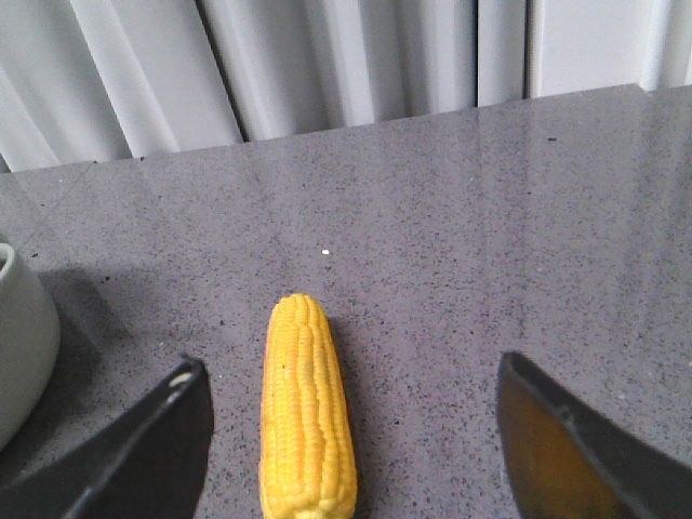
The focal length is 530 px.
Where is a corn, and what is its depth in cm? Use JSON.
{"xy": [306, 464], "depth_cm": 26.0}
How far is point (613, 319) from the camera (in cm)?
35.7
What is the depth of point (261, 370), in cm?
37.5
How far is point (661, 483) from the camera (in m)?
0.07
